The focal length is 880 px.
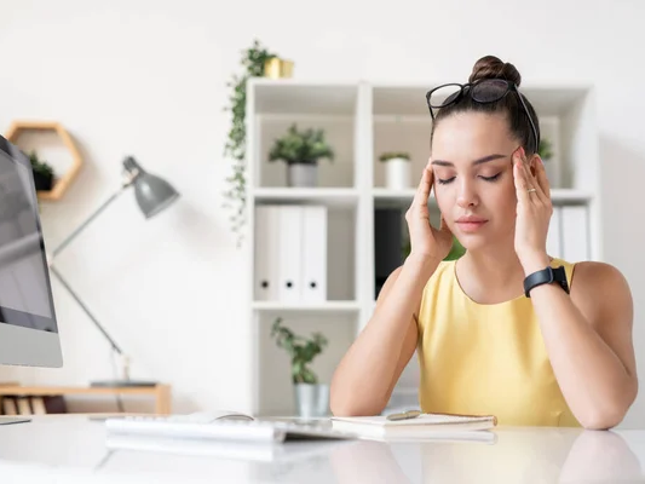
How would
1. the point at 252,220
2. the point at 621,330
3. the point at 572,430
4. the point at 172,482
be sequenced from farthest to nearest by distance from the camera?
1. the point at 252,220
2. the point at 621,330
3. the point at 572,430
4. the point at 172,482

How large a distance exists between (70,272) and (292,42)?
1144 millimetres

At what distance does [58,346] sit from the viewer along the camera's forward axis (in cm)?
152

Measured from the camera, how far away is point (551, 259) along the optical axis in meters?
1.55

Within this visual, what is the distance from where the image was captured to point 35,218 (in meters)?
1.52

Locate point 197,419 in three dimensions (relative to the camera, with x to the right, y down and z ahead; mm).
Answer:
(-127, 181, 904)

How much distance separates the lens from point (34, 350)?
140 centimetres

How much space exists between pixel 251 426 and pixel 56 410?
233cm

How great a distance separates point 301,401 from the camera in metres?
2.73

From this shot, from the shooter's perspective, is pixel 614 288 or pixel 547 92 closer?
pixel 614 288

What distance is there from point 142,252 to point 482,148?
1880mm

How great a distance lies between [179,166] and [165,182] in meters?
0.20

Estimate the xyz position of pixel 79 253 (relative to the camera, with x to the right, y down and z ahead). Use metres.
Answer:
(-0.86, 0.04, 3.16)

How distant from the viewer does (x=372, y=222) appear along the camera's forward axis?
2750 mm

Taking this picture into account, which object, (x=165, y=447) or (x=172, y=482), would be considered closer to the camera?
(x=172, y=482)

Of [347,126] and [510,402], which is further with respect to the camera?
[347,126]

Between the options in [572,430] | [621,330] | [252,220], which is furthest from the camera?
[252,220]

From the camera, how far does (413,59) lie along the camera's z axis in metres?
3.22

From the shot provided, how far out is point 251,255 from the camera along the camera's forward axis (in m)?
2.75

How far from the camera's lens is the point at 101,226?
3.17 meters

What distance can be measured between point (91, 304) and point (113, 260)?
170 mm

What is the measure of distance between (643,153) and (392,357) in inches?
80.8

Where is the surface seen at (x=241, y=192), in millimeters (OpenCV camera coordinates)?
(-281, -170, 3066)
